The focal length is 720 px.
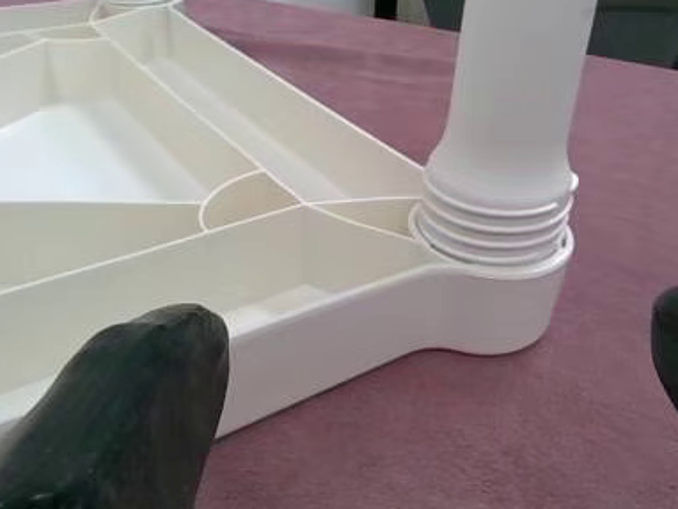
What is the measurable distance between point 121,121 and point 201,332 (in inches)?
11.41

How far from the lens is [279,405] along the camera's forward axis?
203 millimetres

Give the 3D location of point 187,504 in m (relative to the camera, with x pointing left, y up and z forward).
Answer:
(0.018, -0.030, 0.085)

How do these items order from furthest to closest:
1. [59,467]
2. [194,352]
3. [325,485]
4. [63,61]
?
[63,61]
[325,485]
[194,352]
[59,467]

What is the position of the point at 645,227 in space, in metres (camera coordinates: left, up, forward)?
(-0.130, 0.011, 0.297)

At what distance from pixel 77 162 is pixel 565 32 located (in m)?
0.22

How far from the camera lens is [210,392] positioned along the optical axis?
9.5 centimetres

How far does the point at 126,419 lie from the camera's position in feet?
0.23

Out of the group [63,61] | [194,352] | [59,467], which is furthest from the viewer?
[63,61]

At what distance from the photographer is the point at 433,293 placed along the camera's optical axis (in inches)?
8.35

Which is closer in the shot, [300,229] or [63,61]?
[300,229]

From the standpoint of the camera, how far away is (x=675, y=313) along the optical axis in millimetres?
94

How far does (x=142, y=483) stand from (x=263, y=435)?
133mm

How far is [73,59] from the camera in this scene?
0.37m

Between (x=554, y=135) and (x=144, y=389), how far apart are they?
0.16m

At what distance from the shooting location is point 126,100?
1.190 ft

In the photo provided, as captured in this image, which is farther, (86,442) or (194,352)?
(194,352)

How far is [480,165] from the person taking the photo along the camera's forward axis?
0.20 meters

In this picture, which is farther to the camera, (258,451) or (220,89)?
(220,89)

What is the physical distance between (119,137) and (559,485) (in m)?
0.25

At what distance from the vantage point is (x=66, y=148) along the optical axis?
0.34m

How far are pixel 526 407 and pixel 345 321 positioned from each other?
64 millimetres

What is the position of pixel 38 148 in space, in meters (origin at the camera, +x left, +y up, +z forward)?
(0.136, 0.048, 0.334)
